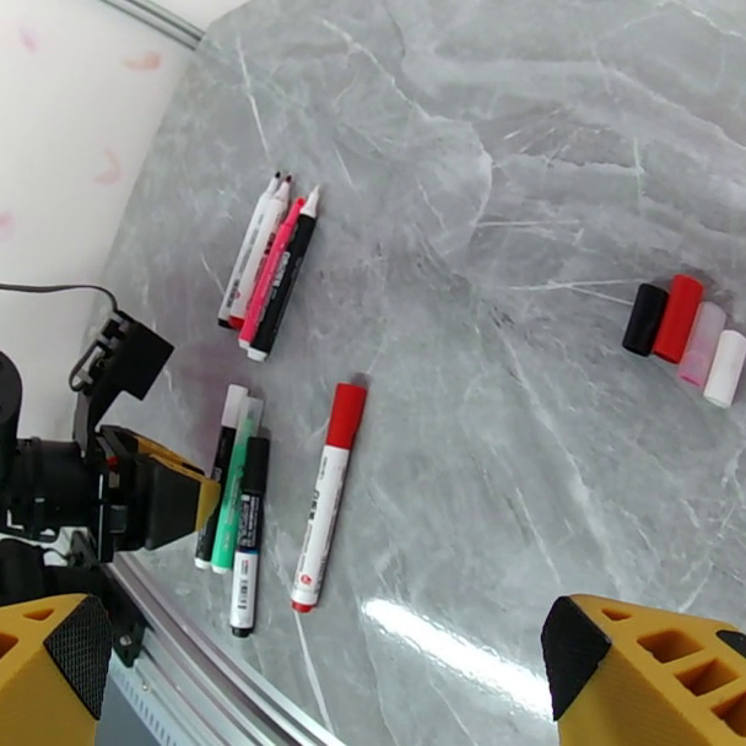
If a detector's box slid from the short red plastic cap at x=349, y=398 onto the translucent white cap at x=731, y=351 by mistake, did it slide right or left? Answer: right
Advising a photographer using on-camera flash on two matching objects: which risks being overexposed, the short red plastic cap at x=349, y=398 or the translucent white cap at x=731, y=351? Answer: the translucent white cap
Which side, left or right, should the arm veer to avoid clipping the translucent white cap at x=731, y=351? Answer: left
